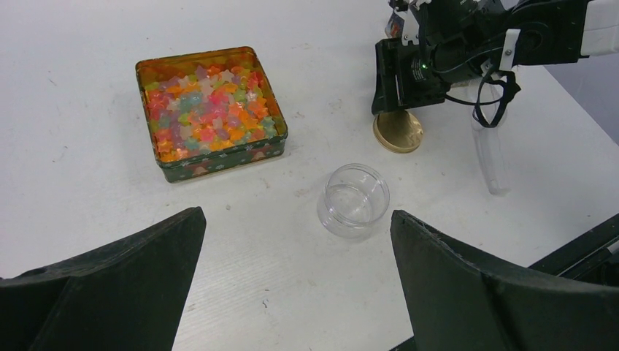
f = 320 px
Question: Which way should I jog the tool to line it up with the square green-walled tin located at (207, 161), left or right? Answer in a sentence.
Answer: The lateral correction needed for the square green-walled tin is to the left.

Question: The gold lid, left of the hand or right of it? Answer in a sentence.
Answer: To reach the gold lid, the hand has to go right.

Question: How far ahead of the fingertips is the gold lid, measured along the gripper's pointing direction? In inches, please. Answer in a sentence.
Answer: The along-axis distance from the fingertips to the gold lid works out to 12 inches.

